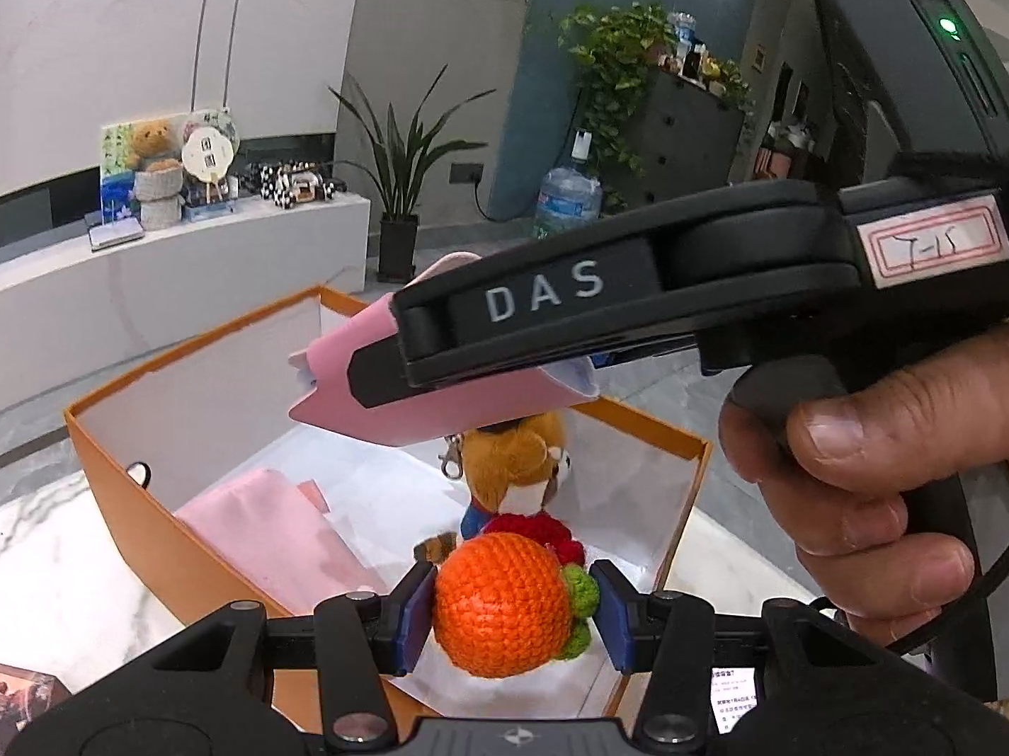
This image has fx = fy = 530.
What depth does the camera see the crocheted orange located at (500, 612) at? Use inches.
Around 4.7in
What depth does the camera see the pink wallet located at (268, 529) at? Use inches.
Around 10.1in
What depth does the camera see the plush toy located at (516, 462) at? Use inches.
Around 10.4in
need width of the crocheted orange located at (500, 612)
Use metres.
Around 0.034m
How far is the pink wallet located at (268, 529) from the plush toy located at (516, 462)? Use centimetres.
Around 13.6cm
